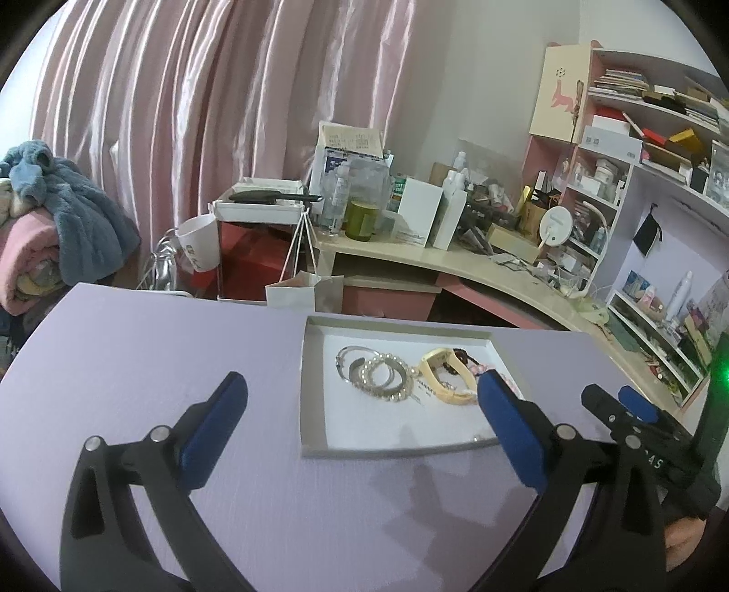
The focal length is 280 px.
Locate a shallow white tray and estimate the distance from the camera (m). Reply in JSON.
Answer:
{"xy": [315, 410], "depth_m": 0.271}

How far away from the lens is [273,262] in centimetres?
67.4

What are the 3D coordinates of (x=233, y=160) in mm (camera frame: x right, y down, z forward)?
(-456, -483, 819)

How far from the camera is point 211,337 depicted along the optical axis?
0.32m

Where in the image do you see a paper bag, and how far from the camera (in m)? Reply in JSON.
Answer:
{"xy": [302, 291], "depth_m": 0.619}

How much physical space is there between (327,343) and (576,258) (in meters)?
1.07

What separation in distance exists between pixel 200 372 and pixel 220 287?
0.43 meters

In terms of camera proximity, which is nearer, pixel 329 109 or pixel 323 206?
pixel 323 206

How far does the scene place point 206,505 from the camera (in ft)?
0.51

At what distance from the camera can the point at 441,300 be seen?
35.15 inches

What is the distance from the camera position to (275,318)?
38.4 centimetres

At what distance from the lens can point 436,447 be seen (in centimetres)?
23.7

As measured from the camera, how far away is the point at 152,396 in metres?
0.22

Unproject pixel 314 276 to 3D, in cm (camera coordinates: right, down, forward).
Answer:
(-12.3, -5.3, 68.4)

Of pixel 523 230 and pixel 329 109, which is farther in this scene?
pixel 523 230

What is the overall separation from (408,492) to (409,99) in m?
1.12

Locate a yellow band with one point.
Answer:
(439, 359)

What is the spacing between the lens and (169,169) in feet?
2.38

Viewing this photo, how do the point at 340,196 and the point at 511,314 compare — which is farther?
the point at 511,314

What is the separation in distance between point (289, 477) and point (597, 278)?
1089mm
